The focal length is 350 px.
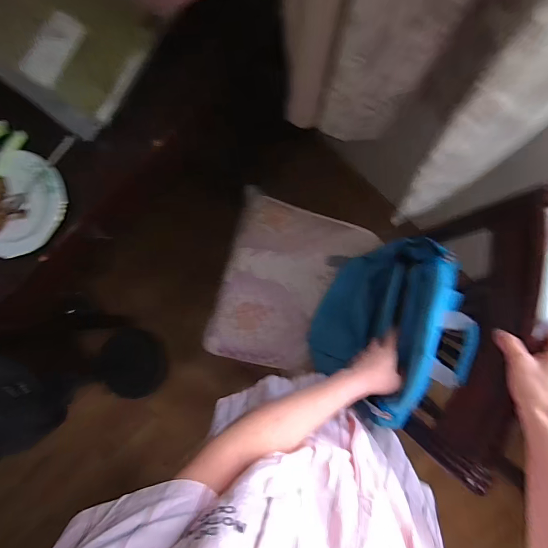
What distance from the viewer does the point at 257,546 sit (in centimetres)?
21.9

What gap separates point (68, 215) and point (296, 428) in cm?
55.7

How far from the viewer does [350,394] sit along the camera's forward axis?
0.47 metres

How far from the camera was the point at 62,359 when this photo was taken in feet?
4.17

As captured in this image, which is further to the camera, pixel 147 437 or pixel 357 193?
pixel 147 437

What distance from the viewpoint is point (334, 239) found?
3.058 ft

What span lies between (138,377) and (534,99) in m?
1.66

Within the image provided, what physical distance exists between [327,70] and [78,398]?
151.5 cm

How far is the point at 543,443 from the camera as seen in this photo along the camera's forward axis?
1.290 ft

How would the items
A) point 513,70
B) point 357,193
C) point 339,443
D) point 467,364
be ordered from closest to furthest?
point 513,70 < point 339,443 < point 467,364 < point 357,193

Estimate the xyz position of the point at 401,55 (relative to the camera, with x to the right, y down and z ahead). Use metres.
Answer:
(0.189, -0.326, 0.558)

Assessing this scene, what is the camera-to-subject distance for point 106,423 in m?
1.51

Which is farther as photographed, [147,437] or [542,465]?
[147,437]

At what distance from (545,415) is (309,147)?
98.0 centimetres

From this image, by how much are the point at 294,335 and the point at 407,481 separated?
0.46m

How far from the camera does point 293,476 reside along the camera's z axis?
323 mm

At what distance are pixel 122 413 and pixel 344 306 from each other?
1.29m

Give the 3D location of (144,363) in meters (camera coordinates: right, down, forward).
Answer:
(-0.619, 0.430, 1.613)

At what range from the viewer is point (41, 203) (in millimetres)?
643

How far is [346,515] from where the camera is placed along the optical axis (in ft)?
1.00

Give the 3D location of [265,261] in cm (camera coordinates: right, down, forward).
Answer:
(-2.5, -3.1, 92.6)

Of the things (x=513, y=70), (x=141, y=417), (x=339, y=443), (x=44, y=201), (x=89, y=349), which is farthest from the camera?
(x=141, y=417)

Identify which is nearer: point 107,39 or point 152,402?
point 107,39
